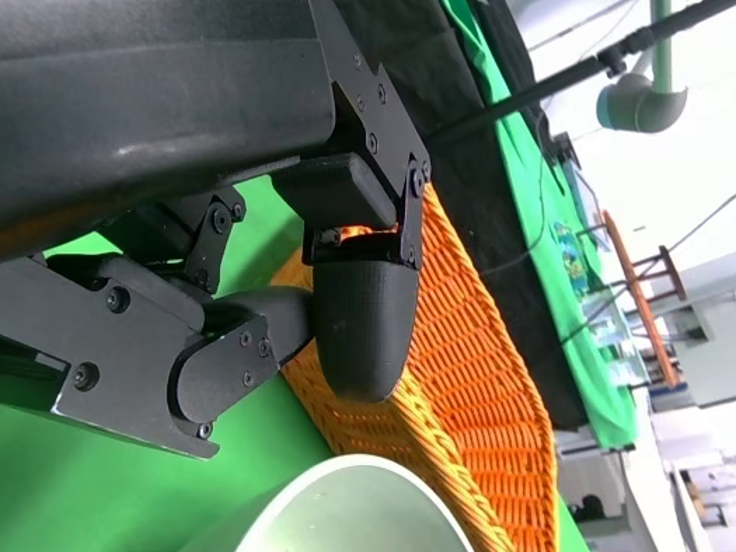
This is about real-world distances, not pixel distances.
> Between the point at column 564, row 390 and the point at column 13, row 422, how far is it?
Looks like 36.3 inches.
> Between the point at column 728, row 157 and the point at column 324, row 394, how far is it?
Looks like 77.4 inches.
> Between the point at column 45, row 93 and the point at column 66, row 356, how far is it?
Looks like 1.8 inches.
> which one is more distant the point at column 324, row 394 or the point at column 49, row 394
The point at column 324, row 394 is the farther one.
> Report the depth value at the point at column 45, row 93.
It's roughly 2.4 inches from the lens.
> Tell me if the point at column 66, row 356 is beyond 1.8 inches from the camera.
Yep
